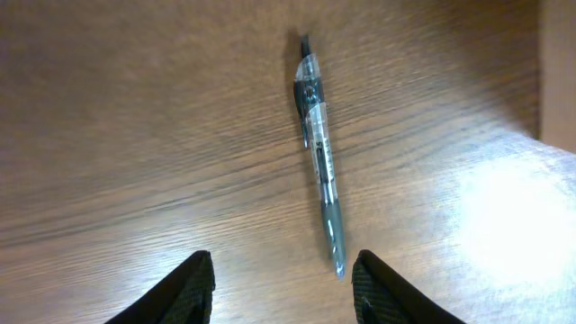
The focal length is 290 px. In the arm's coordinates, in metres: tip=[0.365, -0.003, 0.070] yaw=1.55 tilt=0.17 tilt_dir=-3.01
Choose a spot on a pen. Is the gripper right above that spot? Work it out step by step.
Pen: pixel (309, 94)
Spot straight below the gripper: (290, 182)
Gap right in the picture: about 0.009 m
Gap up in the picture: about 0.051 m
Picture right, in the arm's axes = (cos(yaw), sin(yaw)) = (cos(1.55), sin(1.55)) = (0.021, 1.000)
Picture up, in the arm's axes = (-sin(yaw), cos(yaw)) = (-1.000, 0.021)
Move = gap right * picture right + gap up * picture up = 0.009 * (0.021, 1.000) + 0.051 * (-1.000, 0.021) = (-0.051, 0.010) m
New position = tip + move = (0.365, -0.003) + (-0.051, 0.010) = (0.314, 0.007) m
Length of the move = sqrt((-0.051)^2 + 0.010^2) = 0.052 m
Lined up (within 0.02 m)? 0.052 >= 0.02, so no
